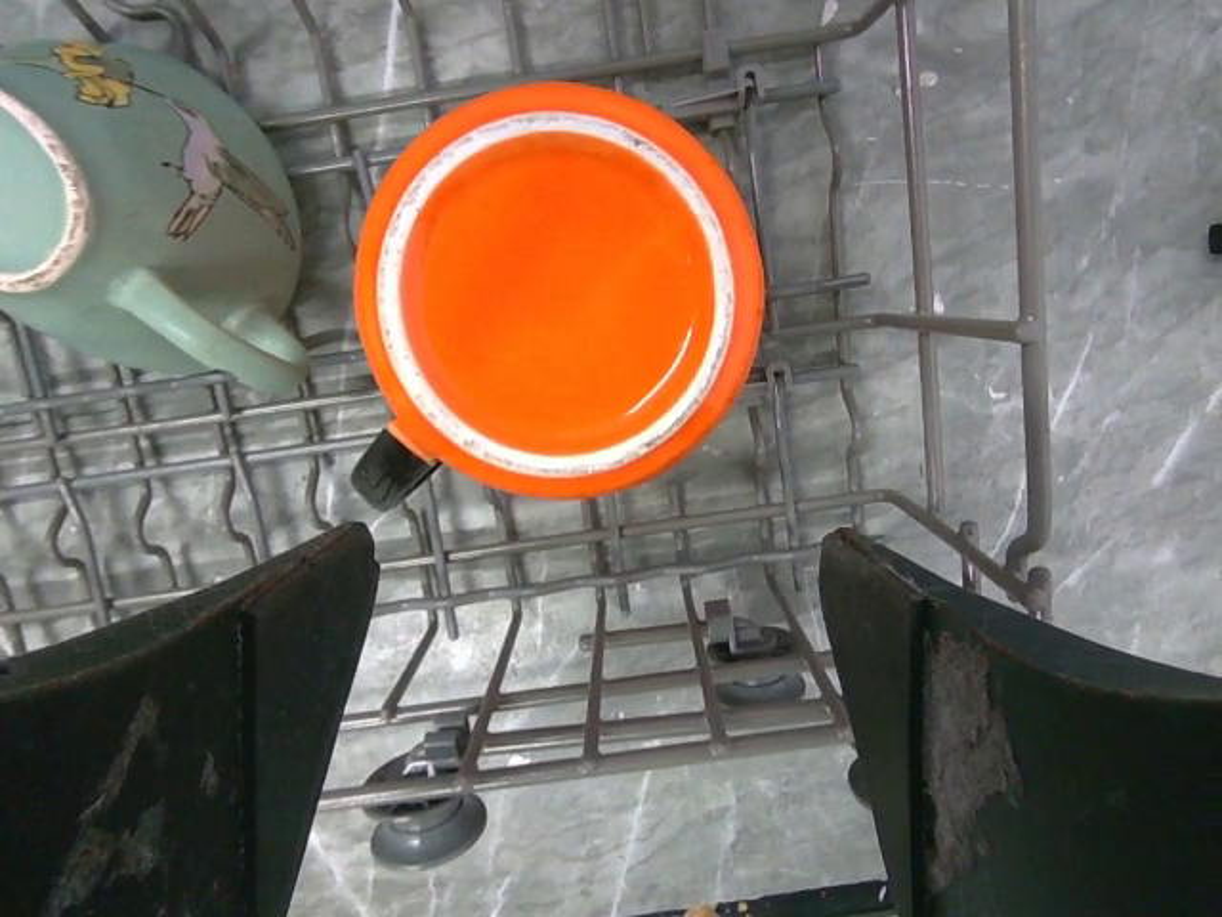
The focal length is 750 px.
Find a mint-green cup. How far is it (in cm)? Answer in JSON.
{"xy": [149, 230], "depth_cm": 17.8}
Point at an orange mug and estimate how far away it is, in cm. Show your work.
Position in the image: (562, 276)
Edges: (558, 85), (558, 497)
Apparent size = 497 - 85 = 412 px
True size ~ 7.8 cm
Depth = focal length * true size / apparent size = 750 * 7.8 / 412 = 14.2 cm
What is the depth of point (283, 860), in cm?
10.7
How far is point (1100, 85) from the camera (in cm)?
22.5
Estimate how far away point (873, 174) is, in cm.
23.1
